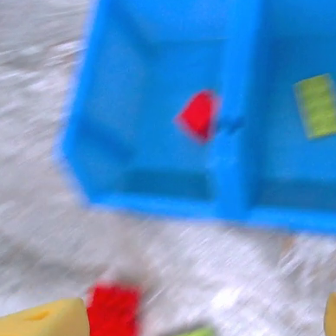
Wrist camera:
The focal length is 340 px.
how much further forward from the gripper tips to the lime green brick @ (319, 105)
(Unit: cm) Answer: 27.3
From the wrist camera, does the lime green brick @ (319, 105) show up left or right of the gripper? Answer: right
